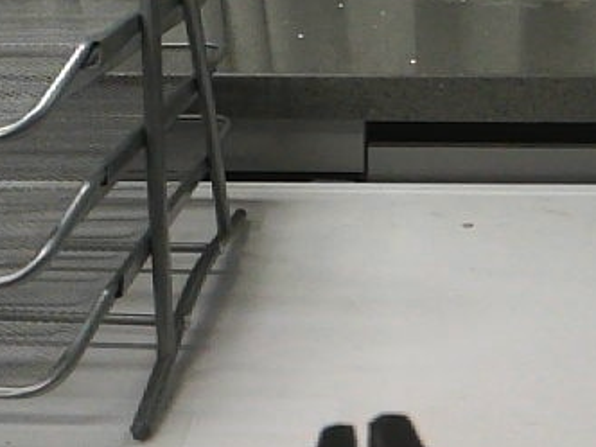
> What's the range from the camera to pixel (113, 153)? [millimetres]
Approx. 430mm
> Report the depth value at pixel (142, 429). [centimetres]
Approx. 43.7cm
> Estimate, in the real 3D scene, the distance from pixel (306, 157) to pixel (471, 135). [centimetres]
Approx. 14.1cm
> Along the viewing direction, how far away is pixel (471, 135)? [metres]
Approx. 0.741m
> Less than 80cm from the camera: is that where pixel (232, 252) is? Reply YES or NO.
YES
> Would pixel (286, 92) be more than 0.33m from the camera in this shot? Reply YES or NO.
YES
